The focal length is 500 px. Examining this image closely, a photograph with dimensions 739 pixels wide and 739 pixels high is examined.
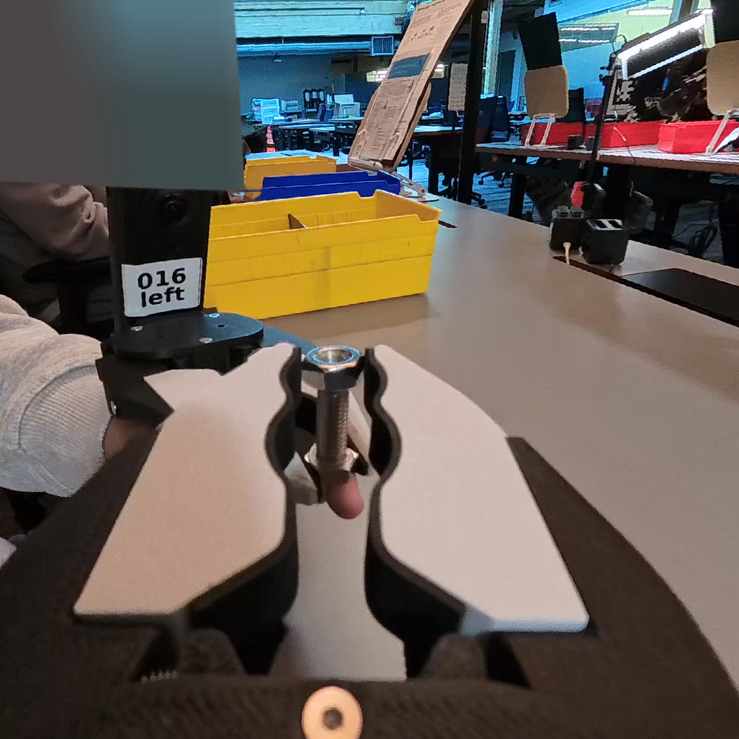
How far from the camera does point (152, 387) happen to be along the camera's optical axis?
18.4cm

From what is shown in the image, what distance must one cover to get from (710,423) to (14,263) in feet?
3.87

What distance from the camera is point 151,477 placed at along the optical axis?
0.268ft

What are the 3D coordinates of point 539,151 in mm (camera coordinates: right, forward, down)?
(835, 2573, -1088)

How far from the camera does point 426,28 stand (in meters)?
1.31

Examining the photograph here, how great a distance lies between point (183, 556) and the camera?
69 mm

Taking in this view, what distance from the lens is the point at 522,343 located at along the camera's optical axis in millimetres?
511

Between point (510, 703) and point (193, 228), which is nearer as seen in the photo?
point (510, 703)

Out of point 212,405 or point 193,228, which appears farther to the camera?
point 193,228

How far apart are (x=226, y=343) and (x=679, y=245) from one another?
8.908 ft

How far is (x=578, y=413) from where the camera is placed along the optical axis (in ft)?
1.29

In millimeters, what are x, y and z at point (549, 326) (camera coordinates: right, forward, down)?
(190, 548, -46)

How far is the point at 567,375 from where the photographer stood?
1.477ft

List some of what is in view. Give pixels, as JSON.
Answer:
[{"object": "blue bin", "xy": [326, 184]}, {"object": "thread", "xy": [331, 421]}]

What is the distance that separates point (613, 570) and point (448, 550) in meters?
0.02

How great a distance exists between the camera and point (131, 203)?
0.21 m

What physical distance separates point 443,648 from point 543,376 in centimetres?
41.3
